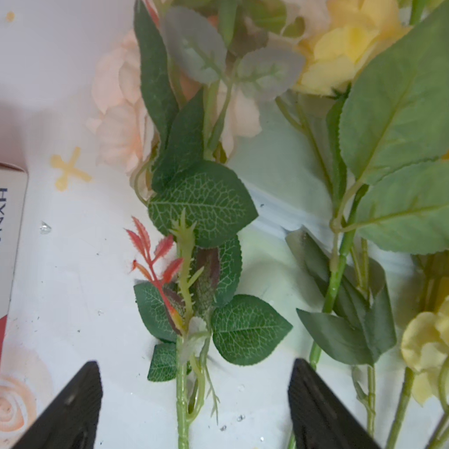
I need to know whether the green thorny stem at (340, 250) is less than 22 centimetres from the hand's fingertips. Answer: Yes.
